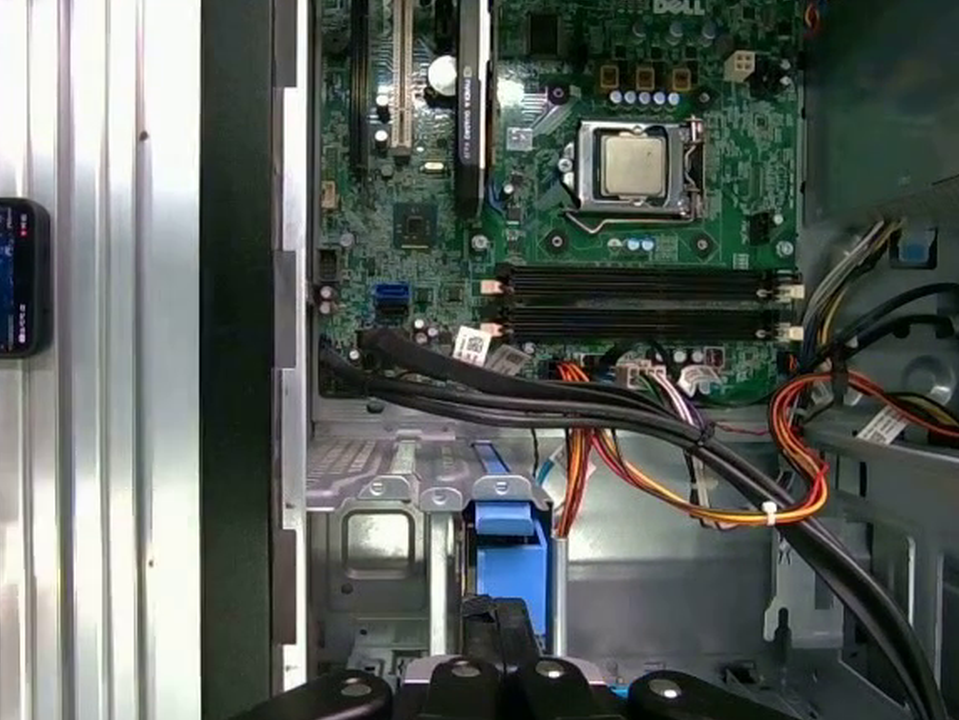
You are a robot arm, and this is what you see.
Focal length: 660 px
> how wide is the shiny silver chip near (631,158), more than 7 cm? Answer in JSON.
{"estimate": false}
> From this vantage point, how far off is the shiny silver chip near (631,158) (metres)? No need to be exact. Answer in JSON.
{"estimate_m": 0.33}
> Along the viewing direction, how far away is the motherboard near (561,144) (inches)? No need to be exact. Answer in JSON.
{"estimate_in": 13}
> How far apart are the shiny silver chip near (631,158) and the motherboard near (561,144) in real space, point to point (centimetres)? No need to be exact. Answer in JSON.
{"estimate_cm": 4}
